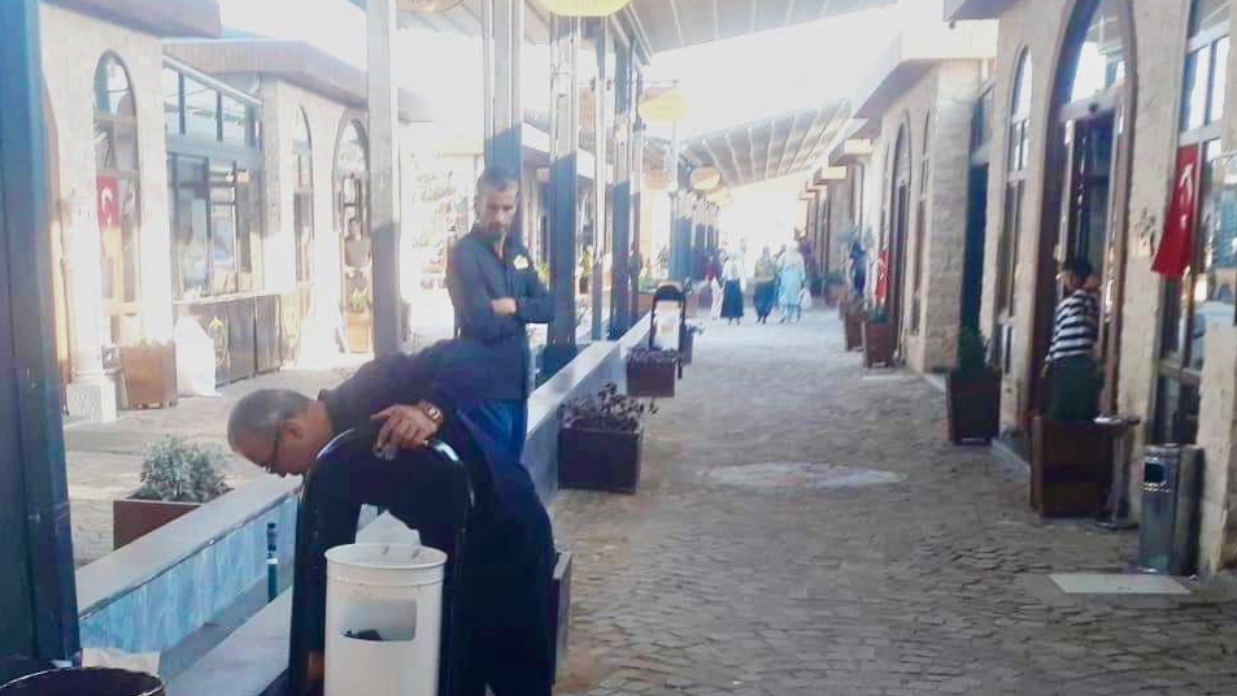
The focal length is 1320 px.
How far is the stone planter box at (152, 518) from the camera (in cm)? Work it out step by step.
Opposite edges: (112, 547), (197, 504)
True span ≈ 41.4 cm
Apparent span = √((197 - 112)² + (547 - 504)²) = 95 px
Distance = focal length · true span / apparent span = 1320 · 41.4 / 95 = 575.2 cm
